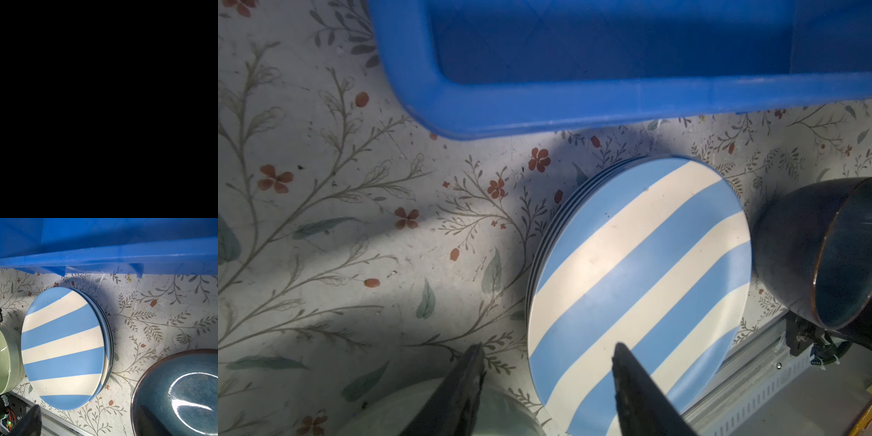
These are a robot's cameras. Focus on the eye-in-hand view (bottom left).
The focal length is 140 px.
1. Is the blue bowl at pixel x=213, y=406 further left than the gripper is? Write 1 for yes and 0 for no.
0
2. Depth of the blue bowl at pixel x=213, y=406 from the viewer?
0.167 meters
